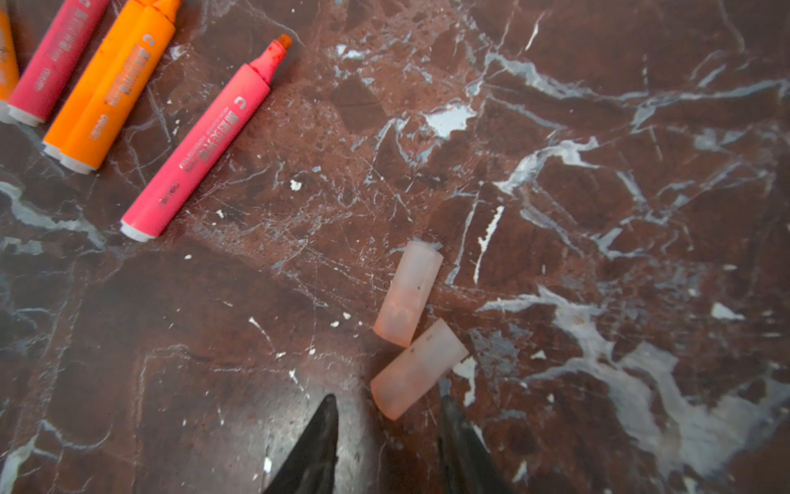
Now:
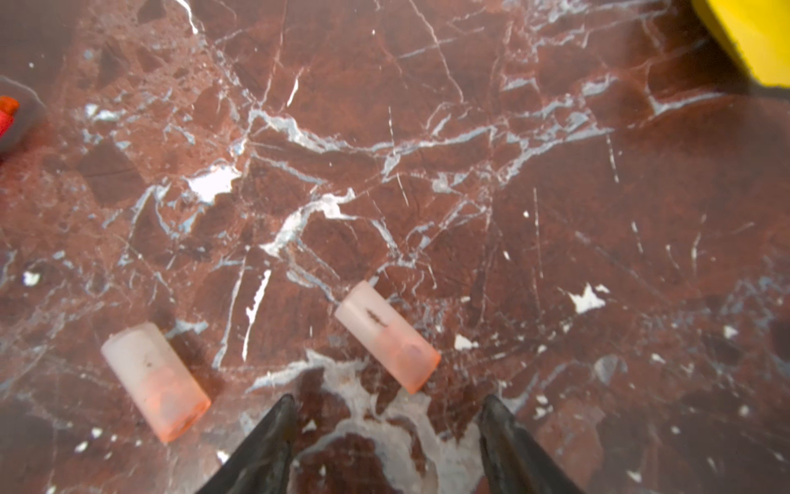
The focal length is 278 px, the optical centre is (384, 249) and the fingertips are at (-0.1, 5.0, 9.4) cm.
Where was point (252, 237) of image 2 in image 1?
[485, 173]
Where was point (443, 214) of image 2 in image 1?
[707, 174]
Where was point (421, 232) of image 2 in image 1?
[676, 190]
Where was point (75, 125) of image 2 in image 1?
[328, 62]
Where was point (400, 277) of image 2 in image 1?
[648, 233]
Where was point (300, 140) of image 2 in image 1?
[538, 85]
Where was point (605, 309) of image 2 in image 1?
out of view
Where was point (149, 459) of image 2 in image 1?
[390, 348]
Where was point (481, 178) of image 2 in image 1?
[763, 138]
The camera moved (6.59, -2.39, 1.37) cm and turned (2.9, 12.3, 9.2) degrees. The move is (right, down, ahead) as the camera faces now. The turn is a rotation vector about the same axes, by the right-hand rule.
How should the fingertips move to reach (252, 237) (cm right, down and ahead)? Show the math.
Match in image 1: (485, 173)
Lens distortion: small
Corrected for the turn = (485, 173) rotated by (-2.9, -12.3, -9.2) degrees = (409, 182)
Shift in x = 409 − 252 = 157 px
Pixels from centre = 409 − 384 = 25 px
Depth = (focal length × move right − pixels from centre × move ahead) ÷ shift = (278 × 6.59 − 25 × 1.37) ÷ 157 = (1832.02 − 34.25) ÷ 157 = 1797.77 ÷ 157 = 11.5 cm
Right of the camera = (x − centre x) × depth ÷ focal length = (252 − 384) × 11.5 ÷ 278 = -5.5 cm
Down from the camera = (y − centre y) × depth ÷ focal length = (237 − 249) × 11.5 ÷ 278 = -0.5 cm
Offset = (right, down, depth) − fingertips = (-5.5, -0.5, 11.5) − (-0.1, 5.0, 9.4) = (-5.4, -5.5, 2.1) cm
Between the fingers? no
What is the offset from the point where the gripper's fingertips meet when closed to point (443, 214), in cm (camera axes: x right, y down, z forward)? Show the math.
Match in image 1: (707, 174)
Lens distortion: small
Corrected for the turn = (707, 174) rotated by (-2.9, -12.3, -9.2) degrees = (579, 164)
Shift in x = 579 − 443 = 136 px
Pixels from centre = 579 − 384 = 195 px
Depth = (focal length × move right − pixels from centre × move ahead) ÷ shift = (278 × 6.59 − 195 × 1.37) ÷ 136 = (1832.02 − 267.15) ÷ 136 = 1564.87 ÷ 136 = 11.5 cm
Right of the camera ≈ 2.4 cm
Down from the camera ≈ -1.3 cm
Offset = (right, down, depth) − fingertips = (2.4, -1.3, 11.5) − (-0.1, 5.0, 9.4) = (2.5, -6.3, 2.1) cm
Between the fingers? no
